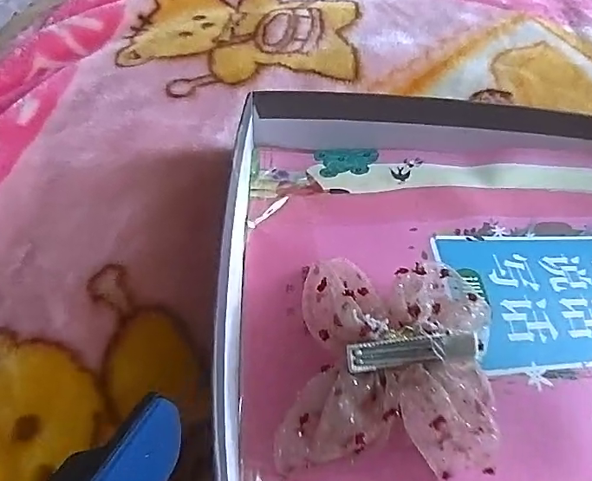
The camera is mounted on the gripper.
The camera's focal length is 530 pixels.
The surface at (194, 311) is how far from the camera?
Answer:
approx. 23.3cm
The surface at (187, 173) from the shallow box at (239, 186), distance?
Answer:
approx. 5.8cm
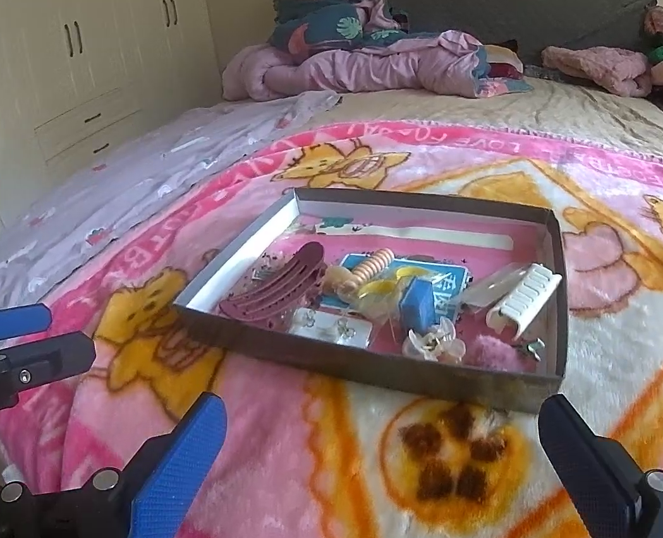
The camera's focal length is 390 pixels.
The earring card at (332, 328) is how far from the camera?
Answer:
approx. 28.8cm
The small blue box at (423, 302) from the shallow cardboard box at (385, 376), distance?
Answer:
approx. 5.8cm
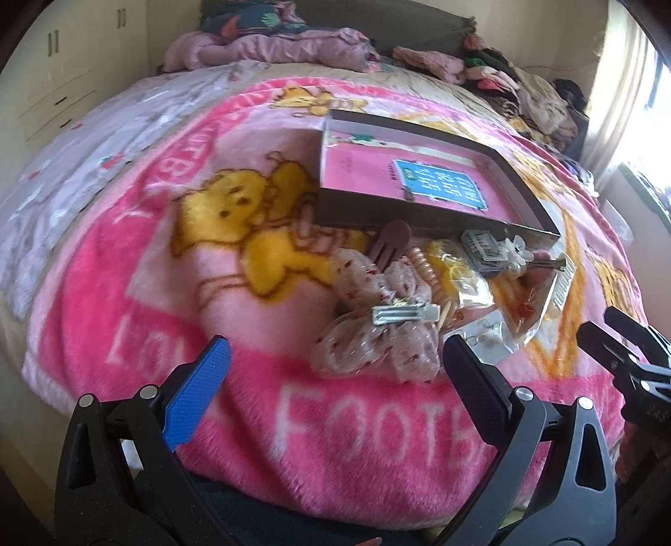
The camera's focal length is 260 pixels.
The fluffy pink cartoon blanket at (235, 303) is how far from the camera?
Answer:
approx. 16.6cm
The fluffy pink cartoon blanket at (235, 303) from the sheer speckled fabric hair bow at (378, 332), distance?
Answer:
approx. 9.6cm
